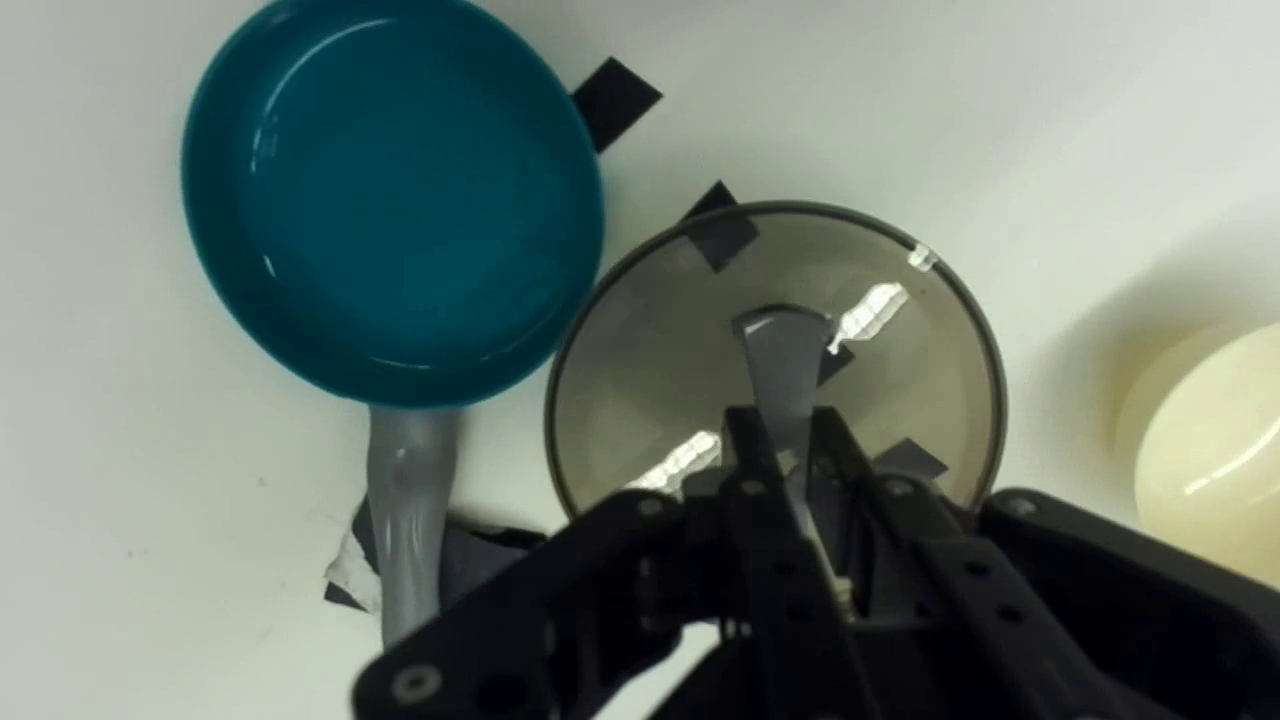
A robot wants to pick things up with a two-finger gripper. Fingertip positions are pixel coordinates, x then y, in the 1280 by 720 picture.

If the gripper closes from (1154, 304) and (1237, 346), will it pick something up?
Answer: No

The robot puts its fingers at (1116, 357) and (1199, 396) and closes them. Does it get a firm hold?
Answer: Yes

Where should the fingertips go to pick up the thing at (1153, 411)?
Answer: [[1099, 398], [1179, 421]]

